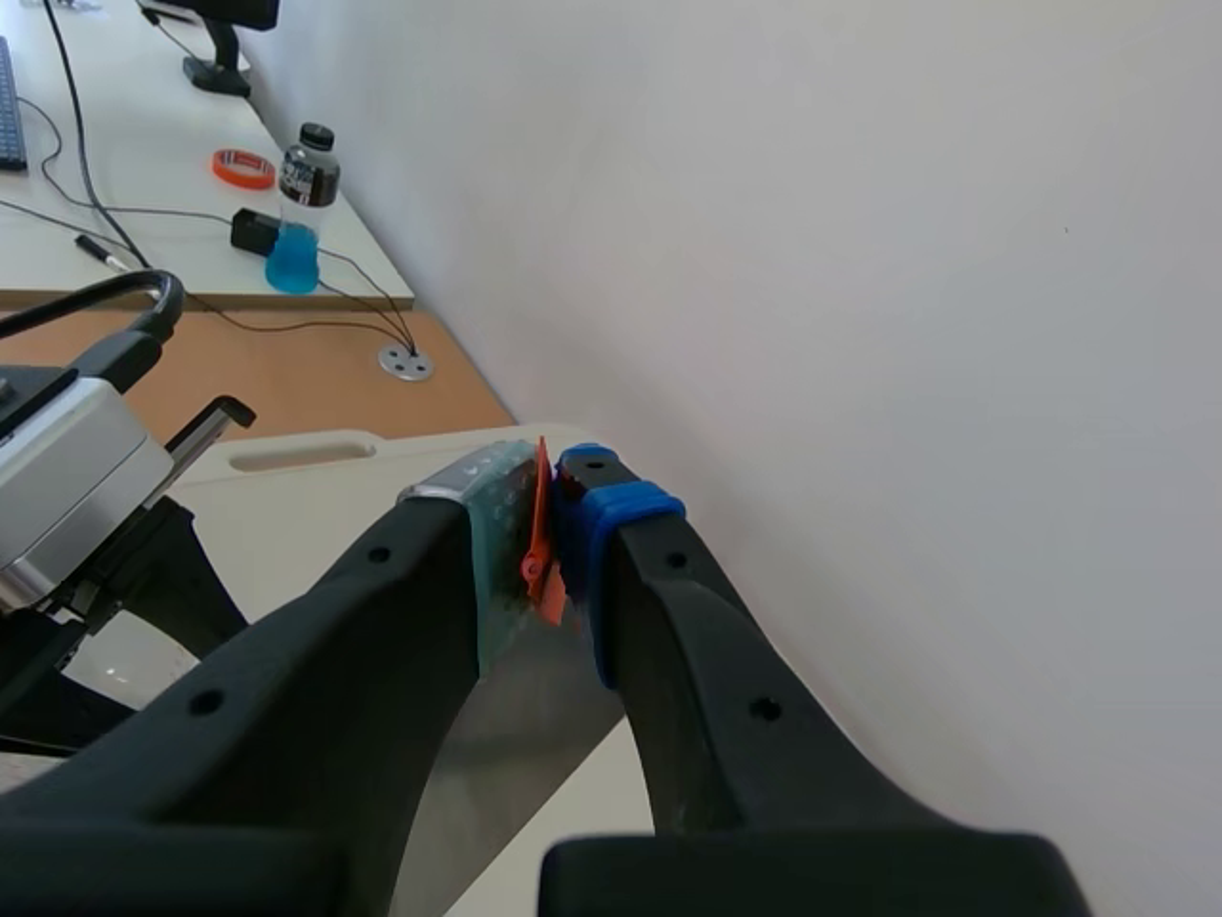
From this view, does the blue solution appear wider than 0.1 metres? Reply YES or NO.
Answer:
NO
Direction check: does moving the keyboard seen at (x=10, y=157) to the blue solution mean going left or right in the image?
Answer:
right
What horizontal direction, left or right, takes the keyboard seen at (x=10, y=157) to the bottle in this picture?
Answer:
right
